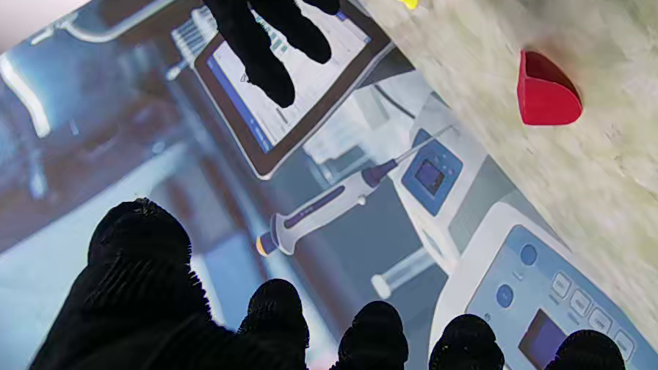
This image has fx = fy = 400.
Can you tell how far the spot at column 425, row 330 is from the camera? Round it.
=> 62 cm
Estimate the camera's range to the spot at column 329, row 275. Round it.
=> 70 cm
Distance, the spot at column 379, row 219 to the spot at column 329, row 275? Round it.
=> 13 cm
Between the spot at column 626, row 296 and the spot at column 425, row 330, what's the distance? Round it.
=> 28 cm
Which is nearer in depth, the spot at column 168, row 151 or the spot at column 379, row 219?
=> The spot at column 379, row 219
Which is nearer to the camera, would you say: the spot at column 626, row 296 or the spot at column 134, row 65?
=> The spot at column 626, row 296
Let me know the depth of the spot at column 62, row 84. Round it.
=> 104 cm
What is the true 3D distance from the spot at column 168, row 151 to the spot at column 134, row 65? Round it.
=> 27 cm
